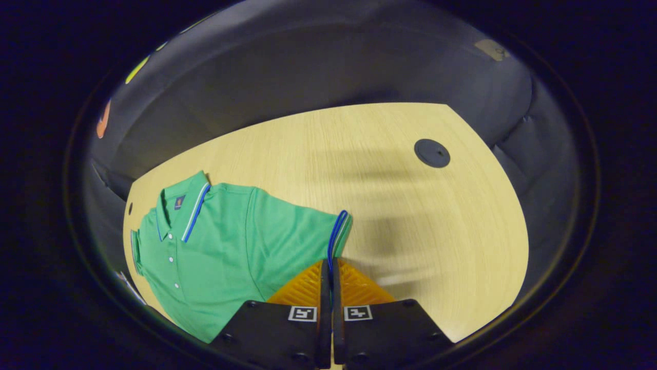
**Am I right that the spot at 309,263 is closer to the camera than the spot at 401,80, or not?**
yes

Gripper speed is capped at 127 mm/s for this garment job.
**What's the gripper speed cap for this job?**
127 mm/s

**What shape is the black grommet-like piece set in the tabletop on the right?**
It's round, like a flat disc.

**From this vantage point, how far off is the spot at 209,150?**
25.0 centimetres

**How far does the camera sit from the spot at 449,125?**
22.1 centimetres

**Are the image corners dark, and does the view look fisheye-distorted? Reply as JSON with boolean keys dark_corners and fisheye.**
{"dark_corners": true, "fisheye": true}

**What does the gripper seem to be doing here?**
It seems to be handling a green polo shirt on a table, possibly to fold or straighten it.

